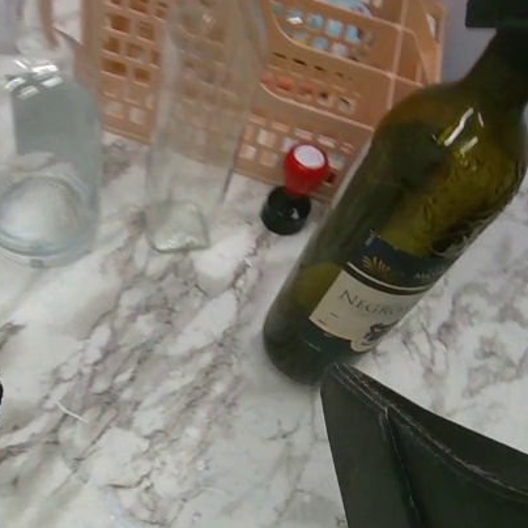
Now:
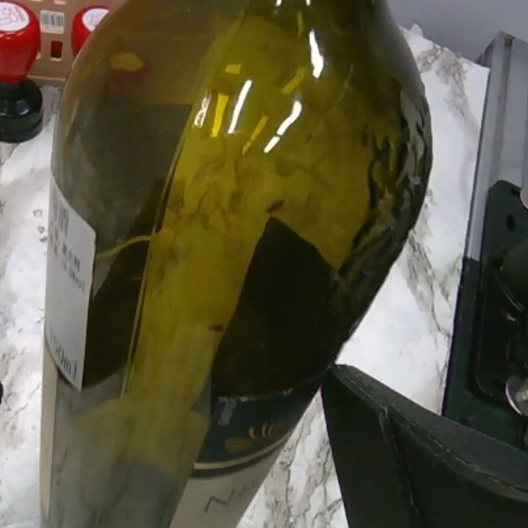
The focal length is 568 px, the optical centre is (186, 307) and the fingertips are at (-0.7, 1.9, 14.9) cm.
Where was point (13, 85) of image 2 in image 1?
[295, 198]
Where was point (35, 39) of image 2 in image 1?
[322, 174]
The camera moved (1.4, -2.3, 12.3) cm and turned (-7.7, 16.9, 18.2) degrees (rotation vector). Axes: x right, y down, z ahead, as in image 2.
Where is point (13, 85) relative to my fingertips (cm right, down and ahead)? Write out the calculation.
Same point in image 1: (295, 198)
Lens distortion: small
Without the rotation = (295, 198) rotated by (7.7, -16.9, -18.2) degrees = (76, 115)
Shift in x = 76 - 13 = 63 px
Pixels from centre = 76 - 186 = -110 px
Depth = (focal length × move right - pixels from centre × move ahead) / shift = (568 × 1.4 - (-110) × 12.3) / 63 = (795.2 - (-1353)) / 63 = 2148.2 / 63 = 34.1 cm
Right of the camera = (x - centre x) × depth / focal length = (13 - 186) × 34.1 / 568 = -10.4 cm
Down from the camera = (y - centre y) × depth / focal length = (85 - 307) × 34.1 / 568 = -13.3 cm
Offset = (right, down, depth) - fingertips = (-10.4, -13.3, 34.1) - (-0.7, 1.9, 14.9) = (-9.7, -15.2, 19.2) cm
Between the fingers? no
